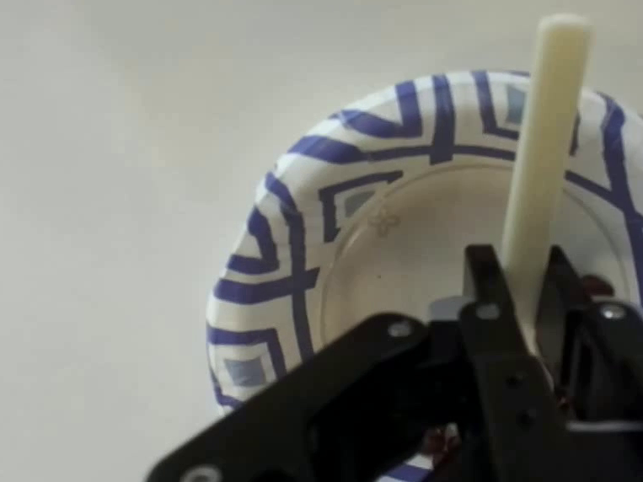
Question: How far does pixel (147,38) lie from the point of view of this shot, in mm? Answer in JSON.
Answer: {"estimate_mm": 197}

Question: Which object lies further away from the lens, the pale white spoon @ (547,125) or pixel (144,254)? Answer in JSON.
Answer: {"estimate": "pixel (144,254)"}

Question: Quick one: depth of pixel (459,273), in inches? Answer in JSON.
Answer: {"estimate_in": 8}

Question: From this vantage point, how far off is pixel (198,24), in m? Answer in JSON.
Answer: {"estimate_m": 0.19}

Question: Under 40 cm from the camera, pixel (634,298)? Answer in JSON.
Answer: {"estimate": true}

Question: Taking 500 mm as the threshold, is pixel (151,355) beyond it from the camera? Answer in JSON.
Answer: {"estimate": false}

